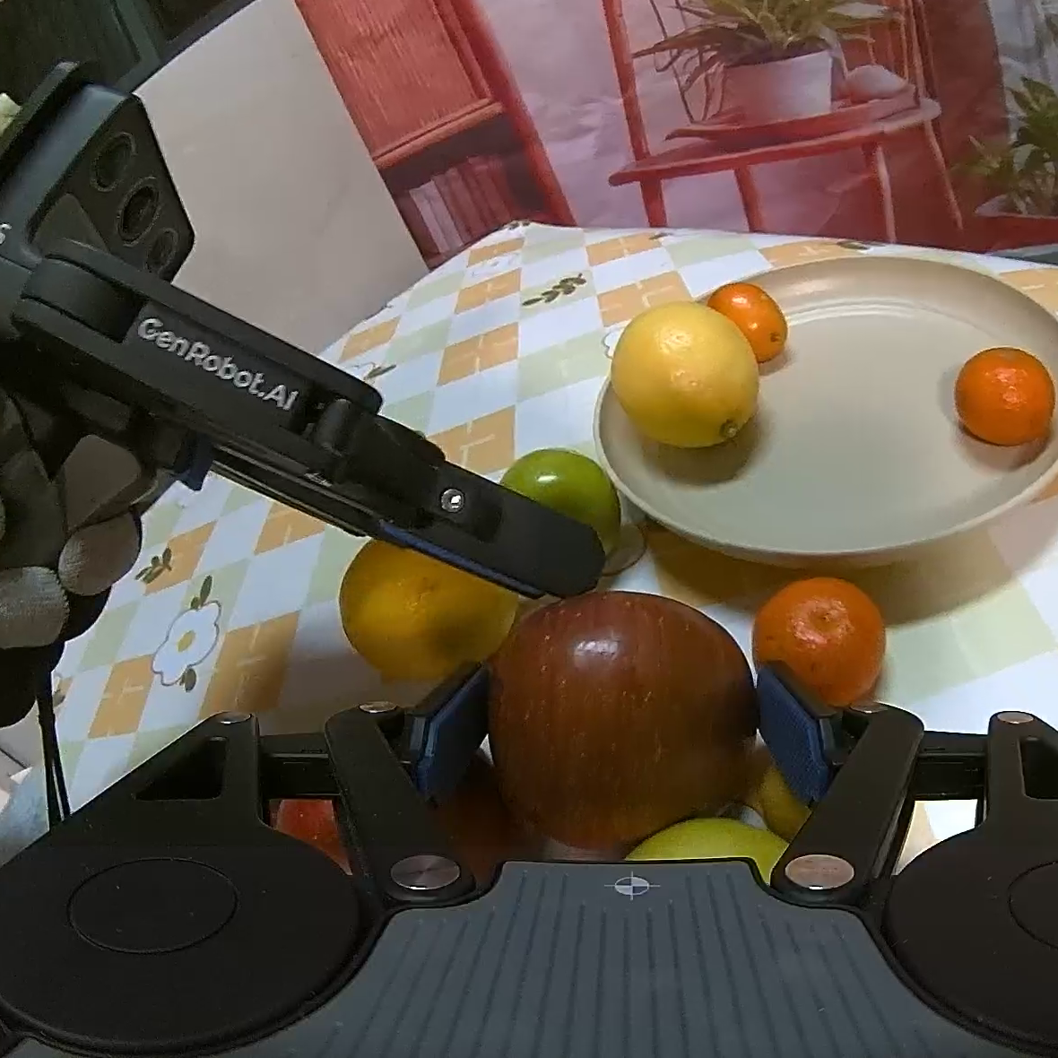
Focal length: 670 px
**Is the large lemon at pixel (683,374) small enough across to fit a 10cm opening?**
yes

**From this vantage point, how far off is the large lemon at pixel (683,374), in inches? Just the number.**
9.3

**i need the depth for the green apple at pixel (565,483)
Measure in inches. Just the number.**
8.7

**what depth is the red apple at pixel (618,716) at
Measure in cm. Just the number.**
11.8

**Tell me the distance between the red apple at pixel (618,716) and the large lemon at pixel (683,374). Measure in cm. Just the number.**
14.8

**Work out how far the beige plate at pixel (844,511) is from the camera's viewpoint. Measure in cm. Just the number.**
21.9

